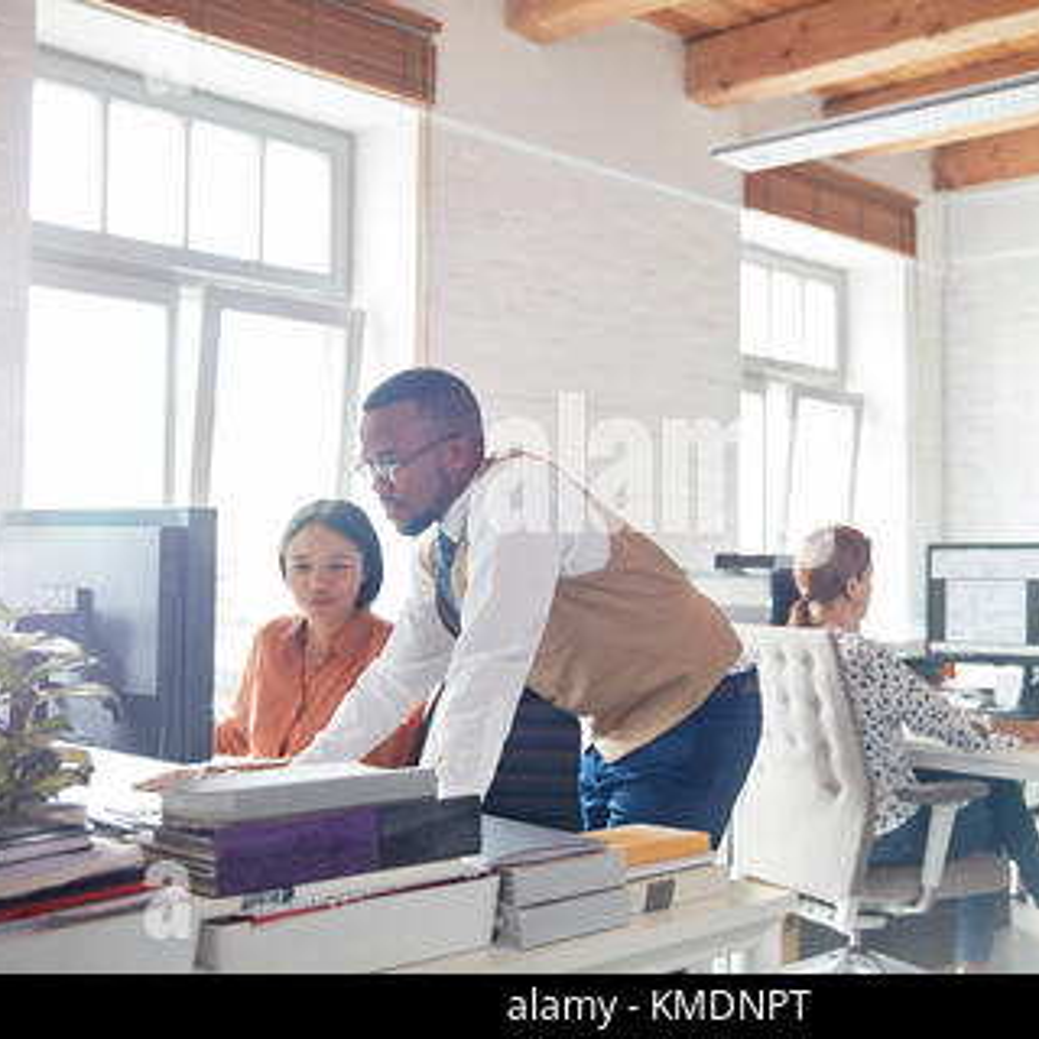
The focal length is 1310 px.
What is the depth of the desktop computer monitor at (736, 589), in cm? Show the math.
Opposite edges: (694, 582), (796, 588)
Physical size ≈ 32.0 cm
Size in pixels = sqrt((796 - 694)^2 + (588 - 582)^2) = 102 px
Distance = focal length * physical size / size in pixels = 1310 * 32.0 / 102 = 411.0 cm
